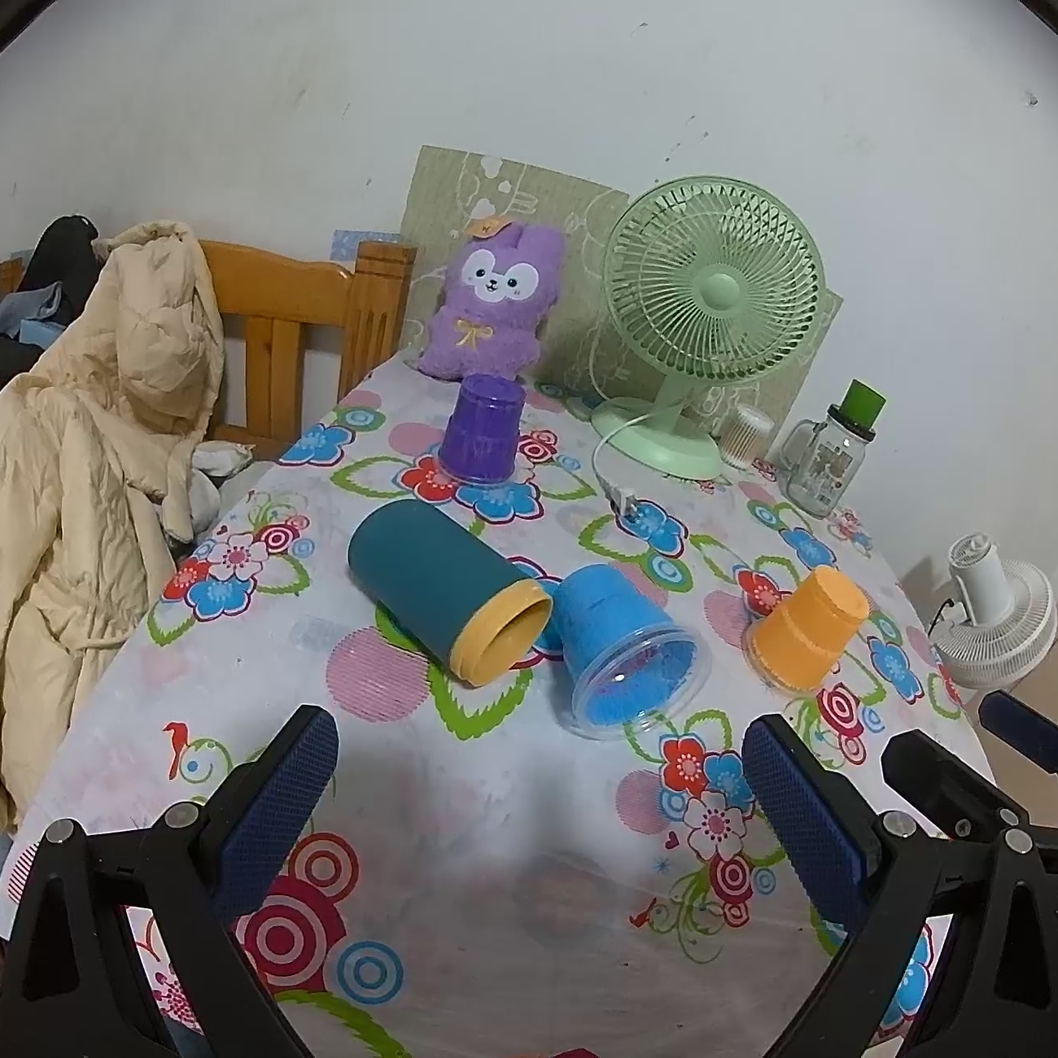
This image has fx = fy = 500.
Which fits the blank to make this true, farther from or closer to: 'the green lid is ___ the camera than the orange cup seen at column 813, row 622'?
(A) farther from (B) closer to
(A)
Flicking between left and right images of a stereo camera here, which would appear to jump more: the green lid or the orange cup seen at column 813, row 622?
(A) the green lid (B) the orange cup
(B)
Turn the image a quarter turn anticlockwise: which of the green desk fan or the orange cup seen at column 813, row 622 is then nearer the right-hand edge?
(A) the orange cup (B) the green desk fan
(A)
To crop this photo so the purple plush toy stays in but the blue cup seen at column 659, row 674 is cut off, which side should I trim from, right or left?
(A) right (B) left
(A)
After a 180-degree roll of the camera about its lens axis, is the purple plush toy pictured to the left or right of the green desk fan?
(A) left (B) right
(B)
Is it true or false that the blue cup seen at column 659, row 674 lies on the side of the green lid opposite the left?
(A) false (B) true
(A)
